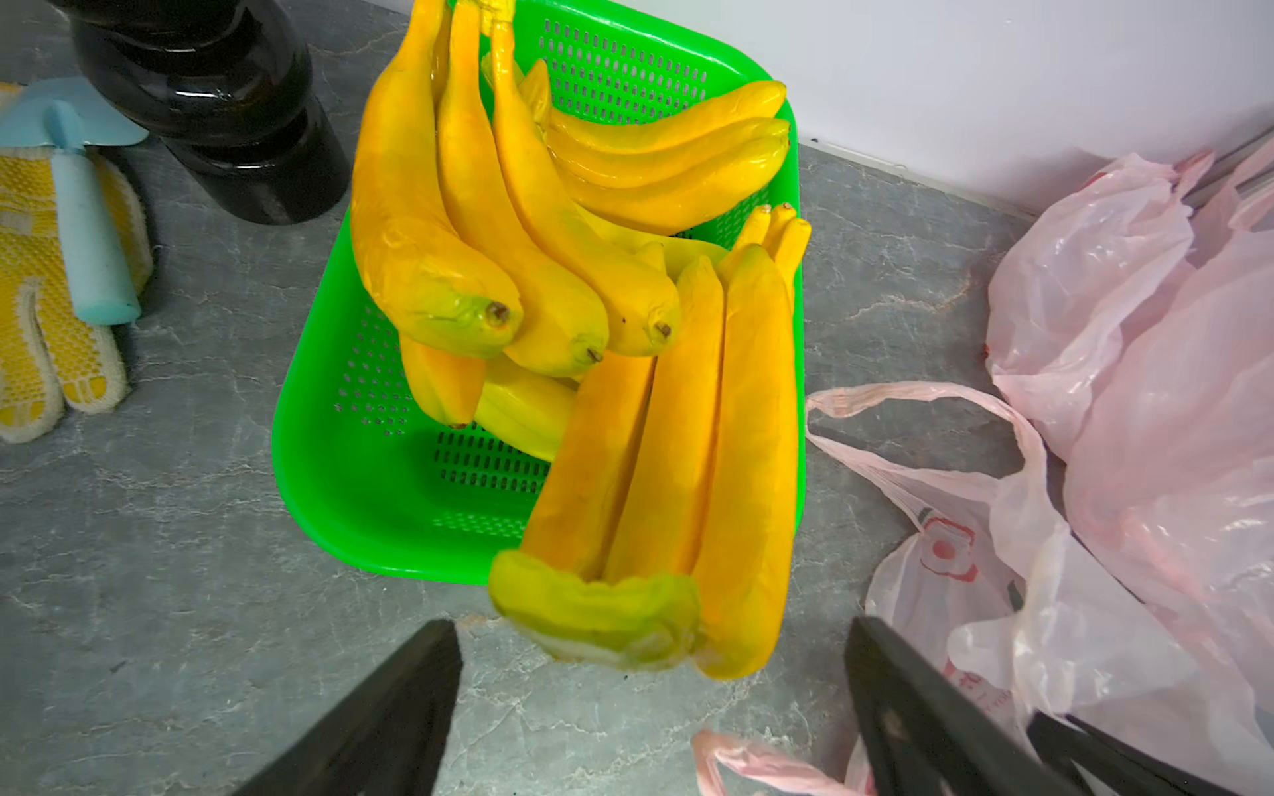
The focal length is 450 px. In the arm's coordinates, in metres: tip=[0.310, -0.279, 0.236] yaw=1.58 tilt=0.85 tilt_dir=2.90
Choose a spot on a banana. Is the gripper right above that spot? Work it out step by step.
Banana: at (444, 294)
Spot straight below the gripper: (643, 644)
Offset right in the image ≈ -0.051 m
Offset up in the image ≈ 0.075 m
Image right, in the arm's axes = (cos(yaw), sin(yaw)) = (cos(1.58), sin(1.58)) = (-0.009, 1.000)
Image up, in the arm's axes = (-sin(yaw), cos(yaw)) = (-1.000, -0.009)
Move = offset right × image right + offset up × image up = -0.051 × (-0.009, 1.000) + 0.075 × (-1.000, -0.009) = (-0.075, -0.052) m
Target = tip + move = (0.310, -0.279) + (-0.075, -0.052) = (0.235, -0.331) m
Length of the move = √((-0.075)² + (-0.052)²) = 0.091 m
Lined up (within 0.02 m)? 0.091 ≥ 0.02, so no
